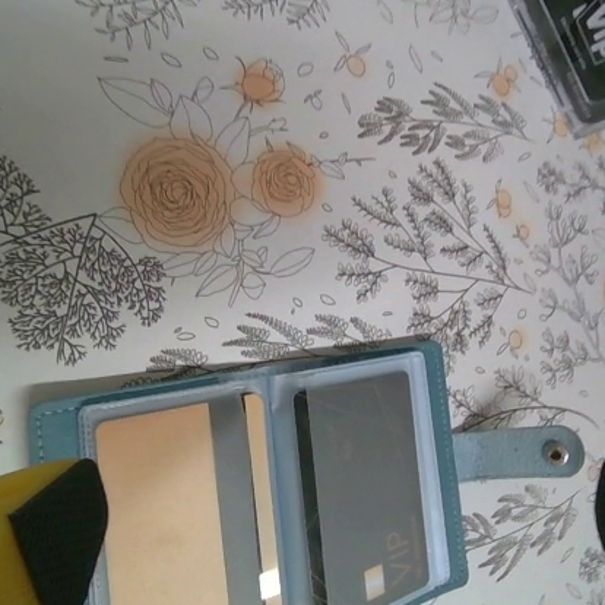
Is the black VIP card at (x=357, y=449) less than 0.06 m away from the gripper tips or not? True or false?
false
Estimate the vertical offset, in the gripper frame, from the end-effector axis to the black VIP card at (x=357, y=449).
0.080 m down
